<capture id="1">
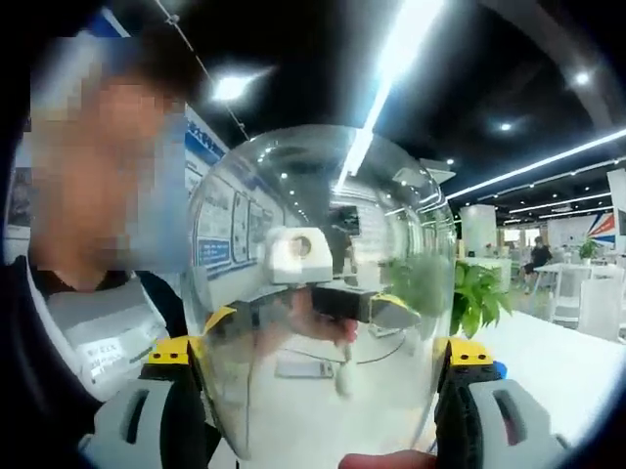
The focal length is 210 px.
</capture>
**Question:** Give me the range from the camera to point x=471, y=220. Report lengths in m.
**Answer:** 4.78 m

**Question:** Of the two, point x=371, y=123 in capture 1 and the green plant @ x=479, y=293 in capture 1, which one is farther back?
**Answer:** point x=371, y=123 in capture 1

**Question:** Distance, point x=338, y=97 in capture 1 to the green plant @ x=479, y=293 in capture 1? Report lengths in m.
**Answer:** 2.47 m

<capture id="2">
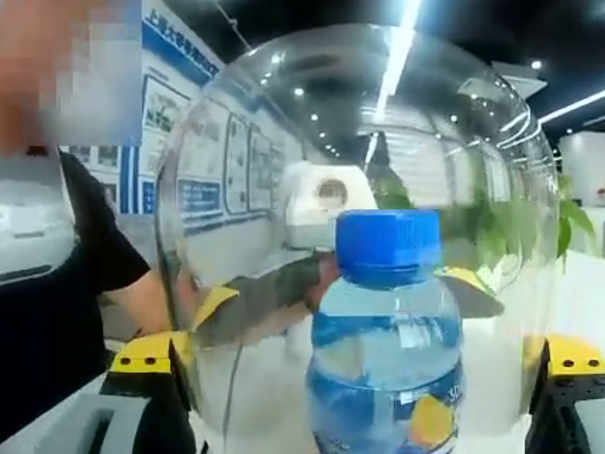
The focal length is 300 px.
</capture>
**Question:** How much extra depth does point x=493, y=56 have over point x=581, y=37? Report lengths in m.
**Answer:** 0.99 m

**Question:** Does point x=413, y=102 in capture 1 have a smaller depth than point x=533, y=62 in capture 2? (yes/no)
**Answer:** yes

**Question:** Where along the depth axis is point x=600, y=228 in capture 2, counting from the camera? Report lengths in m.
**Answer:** 2.22 m

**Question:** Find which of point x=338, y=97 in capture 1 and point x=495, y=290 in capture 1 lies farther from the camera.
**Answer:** point x=338, y=97 in capture 1

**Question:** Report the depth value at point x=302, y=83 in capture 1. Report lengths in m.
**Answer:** 1.82 m

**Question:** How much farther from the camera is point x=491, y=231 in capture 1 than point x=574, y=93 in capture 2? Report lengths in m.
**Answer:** 2.10 m

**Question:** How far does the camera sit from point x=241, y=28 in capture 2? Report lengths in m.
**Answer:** 2.70 m

